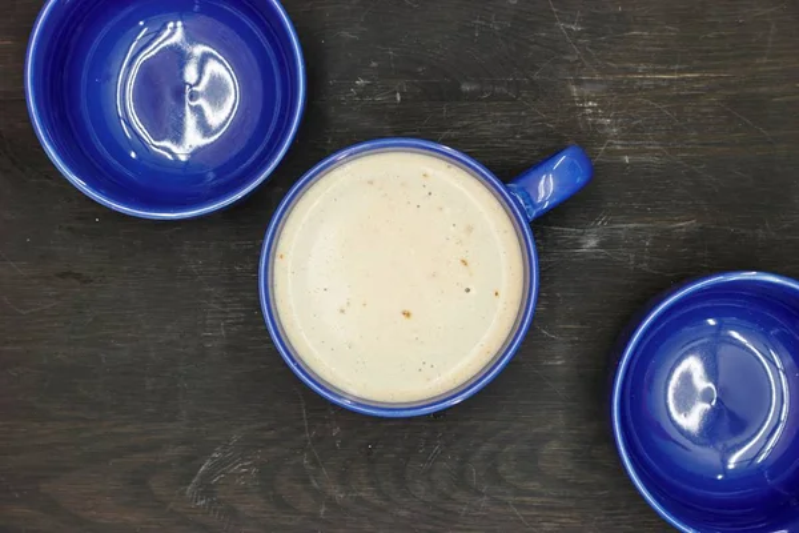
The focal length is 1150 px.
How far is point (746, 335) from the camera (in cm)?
41.6
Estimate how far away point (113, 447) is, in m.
0.430
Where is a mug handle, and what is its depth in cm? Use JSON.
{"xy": [551, 181], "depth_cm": 39.1}
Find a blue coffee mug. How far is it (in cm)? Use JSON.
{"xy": [517, 208], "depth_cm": 39.0}
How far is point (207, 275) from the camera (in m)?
0.428
